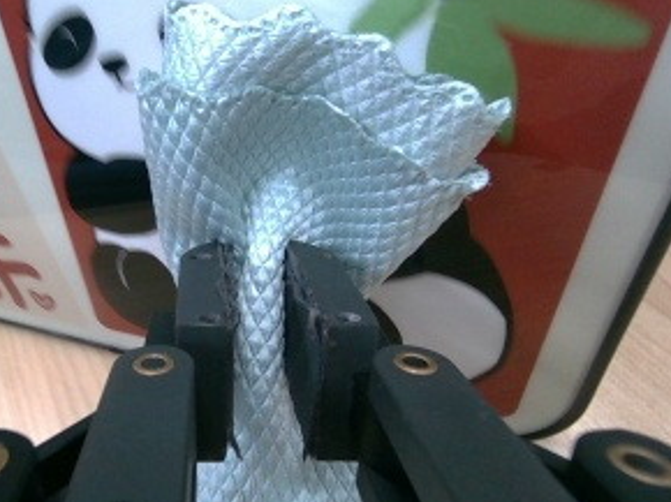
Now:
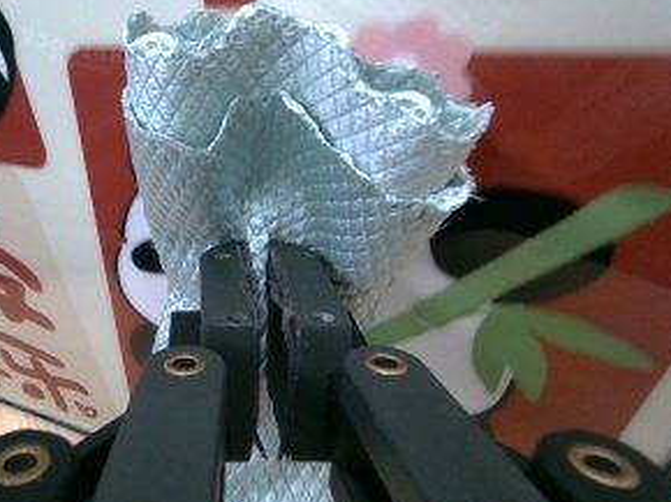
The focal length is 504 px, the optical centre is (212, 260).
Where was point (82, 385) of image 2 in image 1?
[32, 266]
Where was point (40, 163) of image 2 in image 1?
out of view
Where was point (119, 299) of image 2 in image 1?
[44, 126]
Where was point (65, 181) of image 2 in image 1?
out of view
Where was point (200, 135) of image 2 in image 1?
out of view
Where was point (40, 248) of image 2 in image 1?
out of view
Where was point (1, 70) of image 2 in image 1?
out of view
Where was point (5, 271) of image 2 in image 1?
out of view
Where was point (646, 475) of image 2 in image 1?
on the gripper
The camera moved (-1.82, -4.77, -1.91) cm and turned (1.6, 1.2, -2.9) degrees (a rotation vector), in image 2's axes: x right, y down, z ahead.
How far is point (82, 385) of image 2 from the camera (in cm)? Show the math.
Same point in image 1: (32, 266)
Lens distortion: small
With the camera's turn undone = (32, 266) rotated by (-1.6, -1.2, 2.9) degrees = (19, 271)
Disparity in y = 271 - 385 = -114 px
Pixels from centre = 271 - 260 = 11 px
Depth = (focal length * move down - pixels from centre * move ahead) / disparity = (504 * (-4.77) - 11 * (-1.91)) / (-114) = (-2404.08 - (-21.01)) / (-114) = -2383.07 / (-114) = 20.9 cm
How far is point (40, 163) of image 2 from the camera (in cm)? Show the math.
Same point in image 1: out of view, so can't triangulate
Depth ~ 13.3 cm
